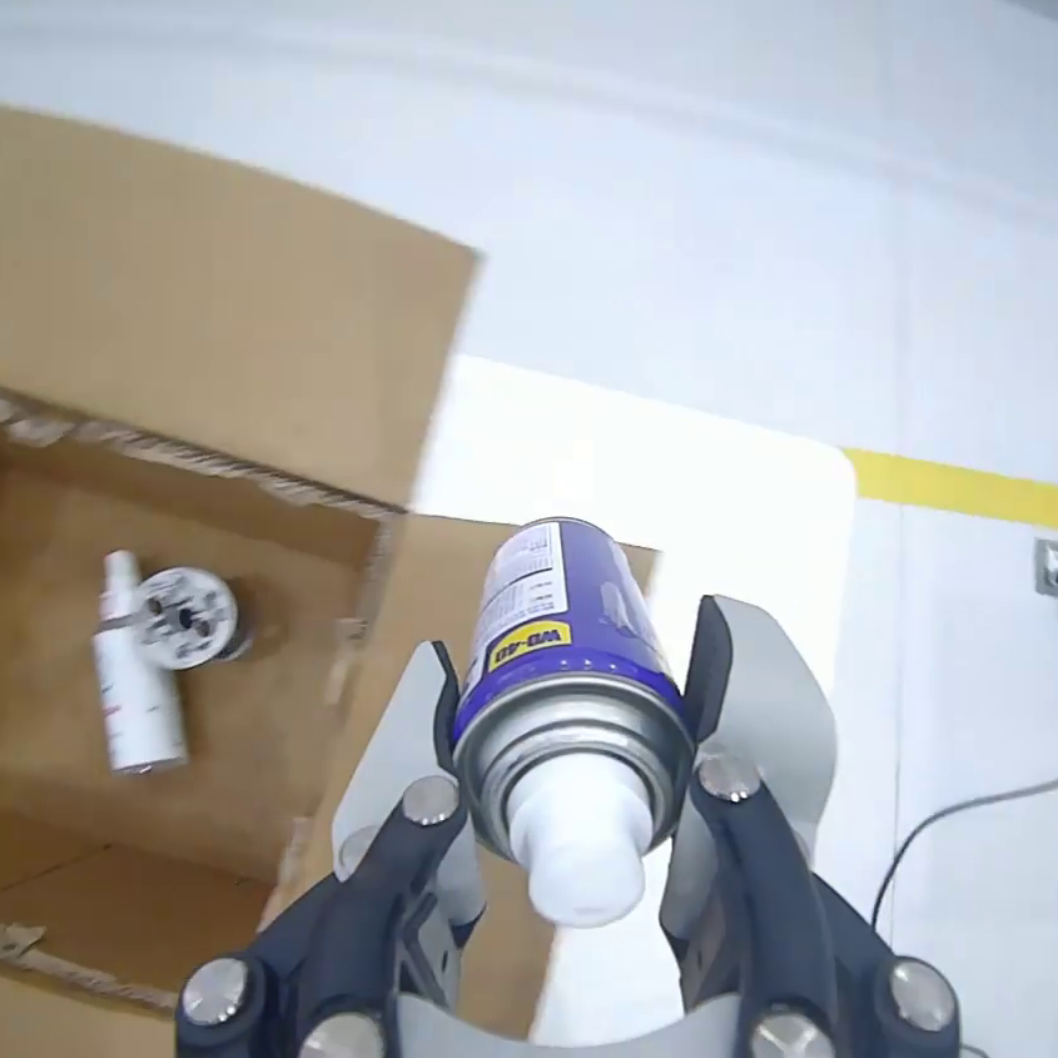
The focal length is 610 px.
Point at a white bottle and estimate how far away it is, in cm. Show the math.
Position in the image: (143, 723)
Endpoints: (116, 551), (150, 770)
Size in pixels = √((150 − 116)² + (770 − 551)²) = 222 px
True size ≈ 14.0 cm
Distance = focal length × true size / size in pixels = 610 × 14.0 / 222 = 38.5 cm
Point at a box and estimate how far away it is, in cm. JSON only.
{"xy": [77, 342], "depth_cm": 25.2}
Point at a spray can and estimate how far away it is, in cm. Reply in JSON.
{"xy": [577, 745], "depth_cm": 9.2}
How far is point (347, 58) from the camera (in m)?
1.093
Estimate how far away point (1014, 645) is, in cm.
117.0
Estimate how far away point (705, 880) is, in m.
0.085
